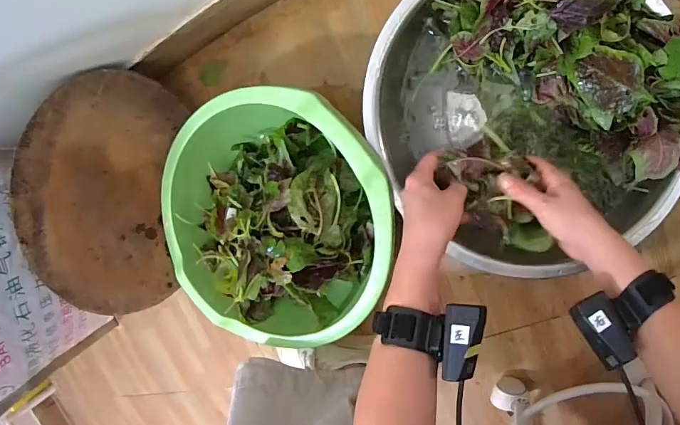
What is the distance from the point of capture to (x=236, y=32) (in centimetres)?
64.4

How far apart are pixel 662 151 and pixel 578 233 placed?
0.403 feet

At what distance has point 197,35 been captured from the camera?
606 millimetres

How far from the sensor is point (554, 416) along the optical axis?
60.7 centimetres

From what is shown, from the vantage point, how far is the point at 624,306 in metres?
0.31

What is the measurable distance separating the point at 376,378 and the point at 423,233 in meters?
0.14

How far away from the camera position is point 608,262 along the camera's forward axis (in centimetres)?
33.8

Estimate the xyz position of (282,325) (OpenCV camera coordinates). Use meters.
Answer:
(-0.091, 0.166, 0.643)

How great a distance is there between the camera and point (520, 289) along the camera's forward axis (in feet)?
1.88

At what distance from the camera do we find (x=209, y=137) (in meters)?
0.65

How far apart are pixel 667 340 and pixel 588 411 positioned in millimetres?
395

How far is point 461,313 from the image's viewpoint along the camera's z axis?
1.178 feet

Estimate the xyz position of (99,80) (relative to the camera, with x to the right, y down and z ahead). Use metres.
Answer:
(-0.328, -0.163, 0.498)

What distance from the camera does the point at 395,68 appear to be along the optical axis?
0.49 m

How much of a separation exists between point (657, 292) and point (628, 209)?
0.732ft

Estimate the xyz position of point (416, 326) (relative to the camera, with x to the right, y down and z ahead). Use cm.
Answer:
(6.4, 9.8, 36.6)
